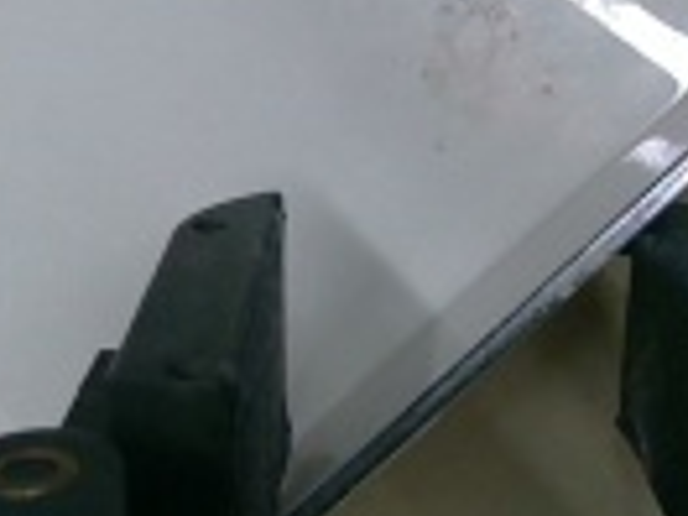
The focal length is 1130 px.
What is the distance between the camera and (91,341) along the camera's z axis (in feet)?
0.369

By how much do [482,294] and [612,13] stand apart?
1.28 inches

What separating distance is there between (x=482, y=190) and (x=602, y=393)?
0.91 inches

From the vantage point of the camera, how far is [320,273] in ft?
0.371

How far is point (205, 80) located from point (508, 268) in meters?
0.037

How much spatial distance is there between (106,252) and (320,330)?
0.080ft

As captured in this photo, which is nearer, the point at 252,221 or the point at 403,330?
the point at 252,221

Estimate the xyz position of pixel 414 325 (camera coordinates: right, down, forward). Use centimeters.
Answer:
(0.7, 0.7, 11.0)

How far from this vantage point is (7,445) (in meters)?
0.068

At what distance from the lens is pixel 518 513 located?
0.347 ft

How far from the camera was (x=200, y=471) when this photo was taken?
0.070 meters

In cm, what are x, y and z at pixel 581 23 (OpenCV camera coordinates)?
(2.4, -2.4, 11.6)

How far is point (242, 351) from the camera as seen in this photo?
0.074 m

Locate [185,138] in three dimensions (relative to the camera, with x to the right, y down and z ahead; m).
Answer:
(-0.017, -0.013, 0.118)

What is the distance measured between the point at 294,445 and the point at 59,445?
0.131 ft

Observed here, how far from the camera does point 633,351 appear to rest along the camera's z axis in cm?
8.9

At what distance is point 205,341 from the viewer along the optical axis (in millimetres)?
73

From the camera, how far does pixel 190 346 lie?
7.2 cm

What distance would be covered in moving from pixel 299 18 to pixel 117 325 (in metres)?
0.037

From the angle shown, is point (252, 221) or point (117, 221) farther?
point (117, 221)
